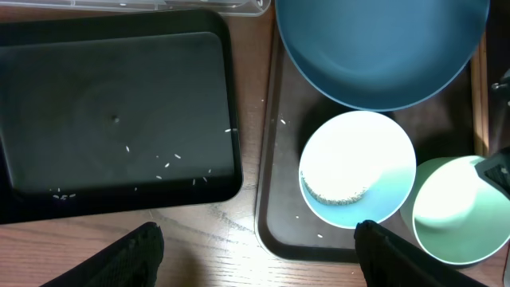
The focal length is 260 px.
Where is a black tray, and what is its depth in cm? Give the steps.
Location: (117, 96)
Endpoints: (107, 16), (122, 209)
Apparent span = √((122 - 107)² + (209 - 16)²) = 194 px
Actual span ≈ 20.3 cm
Distance from the camera = focal length × actual span / apparent span = 260 × 20.3 / 194 = 27.2 cm
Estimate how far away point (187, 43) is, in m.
0.276
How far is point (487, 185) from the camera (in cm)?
29.2
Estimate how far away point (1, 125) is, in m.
0.280
